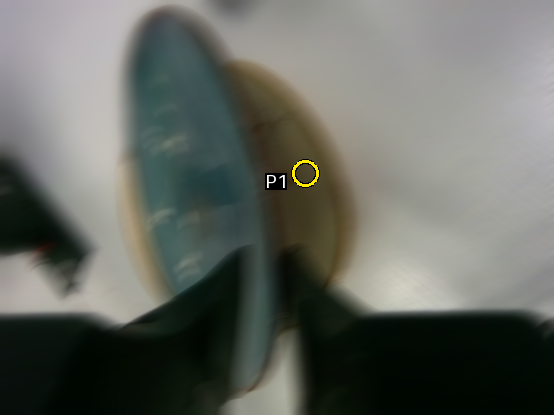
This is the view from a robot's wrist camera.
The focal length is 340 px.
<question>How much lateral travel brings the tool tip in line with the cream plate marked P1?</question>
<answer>Right by 2.2 cm.</answer>
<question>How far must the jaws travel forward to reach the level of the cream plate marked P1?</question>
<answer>7.6 cm.</answer>
